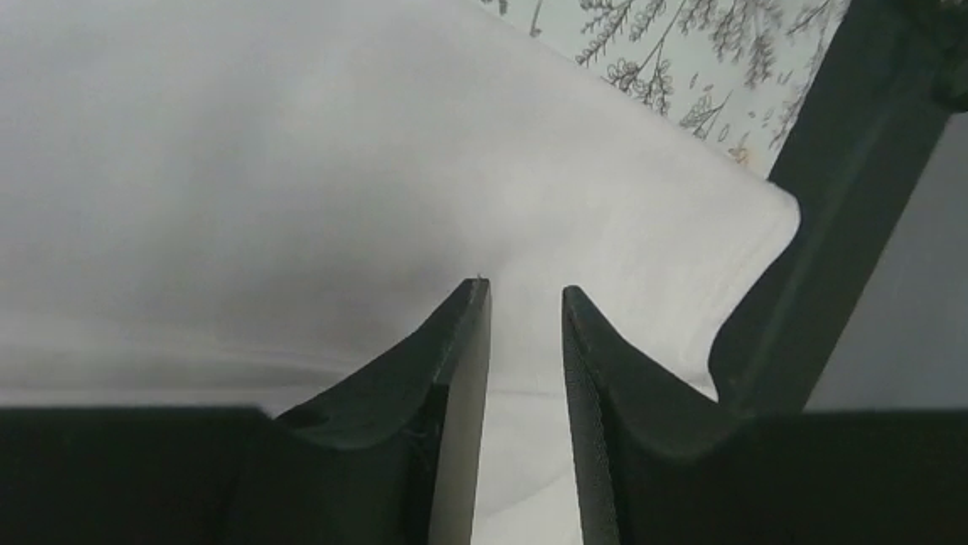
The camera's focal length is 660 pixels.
end effector to the white cloth near 267,139 axial: 20mm
the white cloth near 267,139 offset left or right: 54mm left
